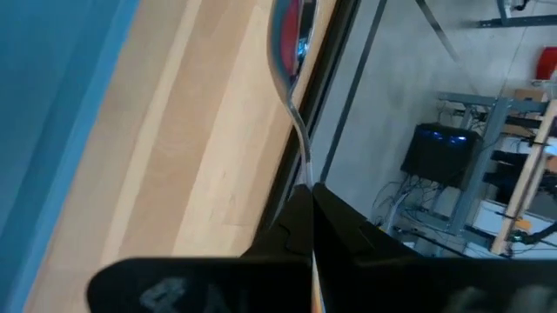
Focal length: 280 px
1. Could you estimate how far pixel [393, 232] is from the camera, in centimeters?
319.2 cm.
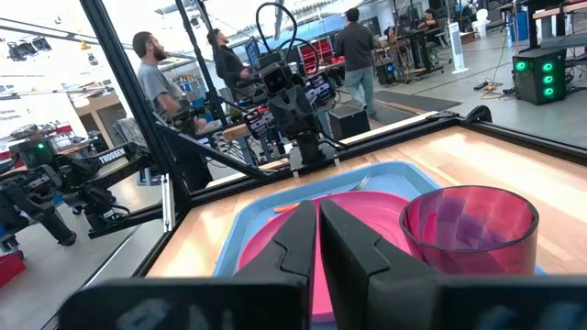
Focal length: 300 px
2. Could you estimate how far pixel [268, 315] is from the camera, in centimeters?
3.5 cm.
